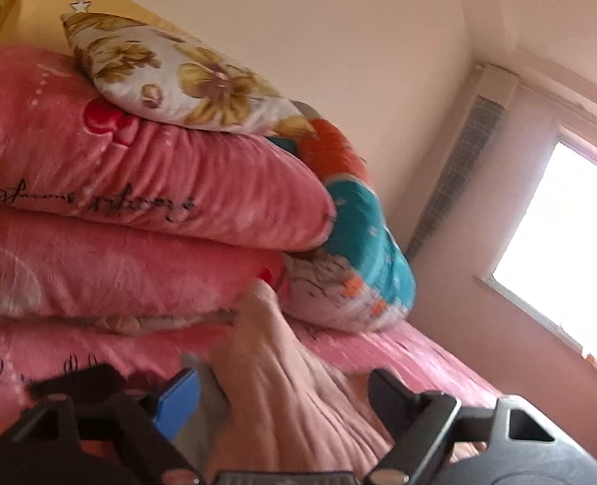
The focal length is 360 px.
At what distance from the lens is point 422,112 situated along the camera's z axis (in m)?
2.173

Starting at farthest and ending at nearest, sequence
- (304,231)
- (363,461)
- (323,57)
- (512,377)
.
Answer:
1. (512,377)
2. (323,57)
3. (304,231)
4. (363,461)

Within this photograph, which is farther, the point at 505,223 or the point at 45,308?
the point at 505,223

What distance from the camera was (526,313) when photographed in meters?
1.987

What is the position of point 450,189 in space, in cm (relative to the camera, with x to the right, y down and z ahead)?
(109.4, -41.2, 239.4)

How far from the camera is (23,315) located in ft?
0.996

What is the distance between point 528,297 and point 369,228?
6.355ft

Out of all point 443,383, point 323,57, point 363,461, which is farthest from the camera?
point 323,57

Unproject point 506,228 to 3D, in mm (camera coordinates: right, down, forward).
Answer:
(1445, -143, 2183)

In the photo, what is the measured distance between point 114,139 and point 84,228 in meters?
0.106

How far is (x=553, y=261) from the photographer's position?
198.1cm

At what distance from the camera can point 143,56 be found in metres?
0.322

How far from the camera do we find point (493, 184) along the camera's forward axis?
7.478ft

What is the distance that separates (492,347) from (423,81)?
5.813ft

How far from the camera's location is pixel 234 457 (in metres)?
0.166

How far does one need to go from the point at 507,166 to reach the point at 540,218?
44.6 cm

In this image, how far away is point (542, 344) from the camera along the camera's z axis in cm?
187.8

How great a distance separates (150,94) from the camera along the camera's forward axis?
1.066 feet

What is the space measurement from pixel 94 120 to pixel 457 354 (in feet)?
7.957

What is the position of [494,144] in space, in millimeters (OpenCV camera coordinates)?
(1454, -778, 2307)

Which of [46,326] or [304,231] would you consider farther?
[304,231]

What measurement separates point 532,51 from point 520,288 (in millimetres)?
1741

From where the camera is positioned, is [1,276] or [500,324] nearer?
[1,276]
